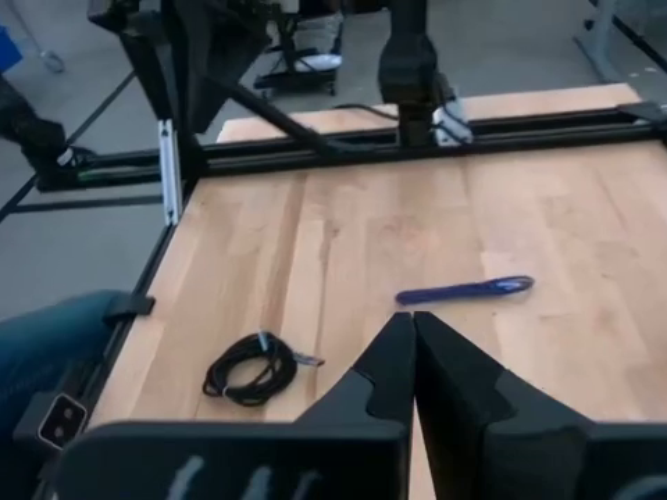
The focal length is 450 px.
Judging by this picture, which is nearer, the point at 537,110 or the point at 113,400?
the point at 113,400

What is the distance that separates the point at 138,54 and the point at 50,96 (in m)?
3.265

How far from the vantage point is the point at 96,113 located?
2.983 meters

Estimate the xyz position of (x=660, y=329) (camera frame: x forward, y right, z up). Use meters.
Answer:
(0.423, 0.327, -0.080)

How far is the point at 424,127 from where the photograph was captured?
66.2cm

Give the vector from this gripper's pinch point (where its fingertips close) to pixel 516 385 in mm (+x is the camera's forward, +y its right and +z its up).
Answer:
(-42, 9, -1)

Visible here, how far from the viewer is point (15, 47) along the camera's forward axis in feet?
10.533

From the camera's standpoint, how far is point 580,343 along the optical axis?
42.7 cm

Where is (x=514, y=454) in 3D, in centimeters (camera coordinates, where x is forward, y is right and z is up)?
(4.7, 2.0, -2.2)

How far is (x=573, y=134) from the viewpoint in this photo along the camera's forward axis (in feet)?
2.128

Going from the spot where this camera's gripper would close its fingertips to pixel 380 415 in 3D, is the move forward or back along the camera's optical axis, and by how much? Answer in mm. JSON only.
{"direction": "back", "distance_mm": 49}

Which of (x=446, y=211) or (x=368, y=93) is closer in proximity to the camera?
(x=446, y=211)

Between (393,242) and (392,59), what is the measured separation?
24.7 cm

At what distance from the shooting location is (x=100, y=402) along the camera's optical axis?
47.3cm

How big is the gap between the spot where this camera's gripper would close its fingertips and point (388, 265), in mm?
437

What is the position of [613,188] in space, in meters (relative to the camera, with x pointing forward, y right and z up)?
(0.575, 0.376, 0.083)

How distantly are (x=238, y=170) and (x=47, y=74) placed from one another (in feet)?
12.129

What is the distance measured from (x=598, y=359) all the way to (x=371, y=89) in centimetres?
242.8

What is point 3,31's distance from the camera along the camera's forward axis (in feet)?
10.270

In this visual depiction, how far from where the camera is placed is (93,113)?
2.983 m

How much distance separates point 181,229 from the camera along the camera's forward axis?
0.657 m

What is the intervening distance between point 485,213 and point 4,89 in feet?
2.303

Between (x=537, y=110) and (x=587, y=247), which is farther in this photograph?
(x=537, y=110)

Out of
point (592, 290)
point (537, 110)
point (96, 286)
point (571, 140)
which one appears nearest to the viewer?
point (592, 290)

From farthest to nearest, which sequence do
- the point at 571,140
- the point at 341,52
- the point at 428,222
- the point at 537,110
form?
the point at 341,52 → the point at 537,110 → the point at 571,140 → the point at 428,222

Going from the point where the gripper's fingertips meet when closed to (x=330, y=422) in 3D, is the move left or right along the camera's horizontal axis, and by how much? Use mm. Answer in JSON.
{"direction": "left", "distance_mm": 19}

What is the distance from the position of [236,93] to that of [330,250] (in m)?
0.256
